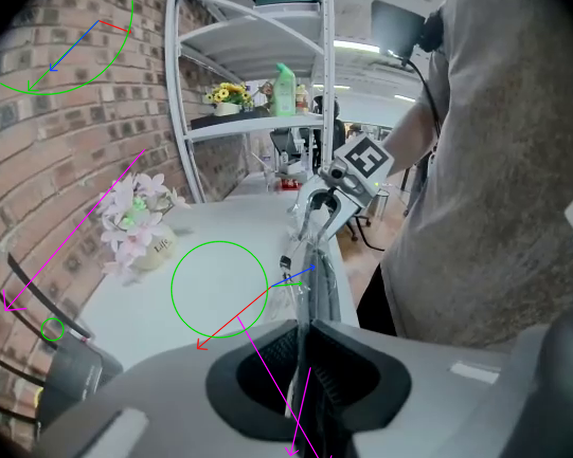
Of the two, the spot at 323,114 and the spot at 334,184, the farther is the spot at 323,114.
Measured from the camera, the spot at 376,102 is 2.415 metres away.
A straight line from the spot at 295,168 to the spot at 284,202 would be 0.670 metres long.
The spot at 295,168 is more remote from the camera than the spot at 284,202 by 0.566 metres.
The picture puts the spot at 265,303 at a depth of 0.241 metres.
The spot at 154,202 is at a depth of 0.287 metres.
